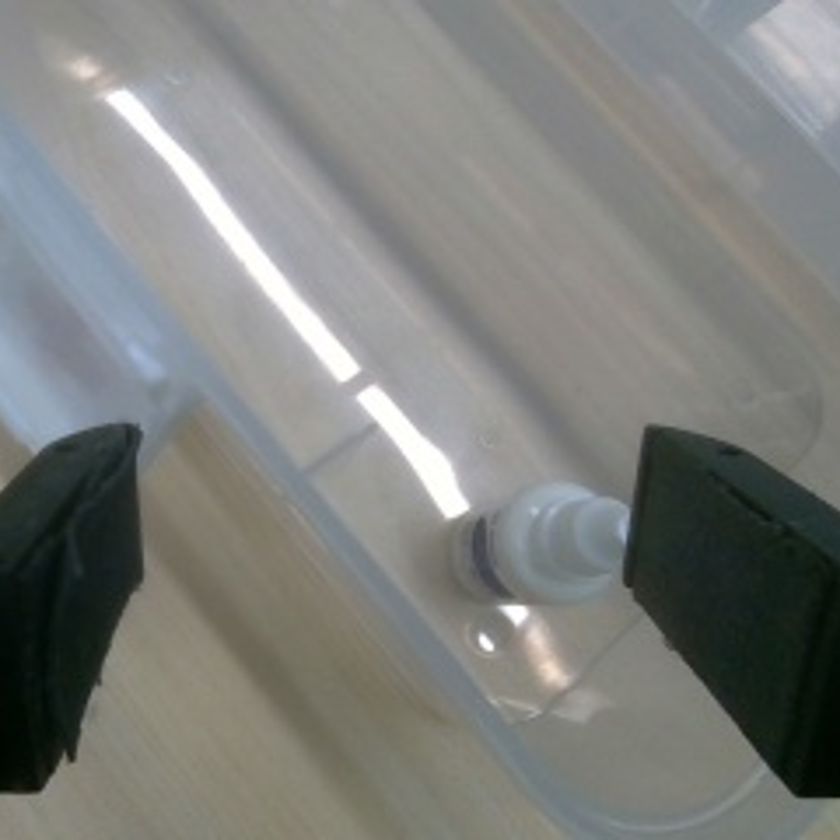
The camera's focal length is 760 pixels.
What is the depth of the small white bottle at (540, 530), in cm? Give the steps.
Actual size ≈ 2.9 cm
Endpoints: (540, 488), (540, 603)
Size in the image = 603 - 488 = 115 px
Depth = focal length × actual size / size in the image = 760 × 2.9 / 115 = 19.2 cm
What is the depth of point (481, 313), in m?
0.254
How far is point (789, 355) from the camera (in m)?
0.260
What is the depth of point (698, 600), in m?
0.088
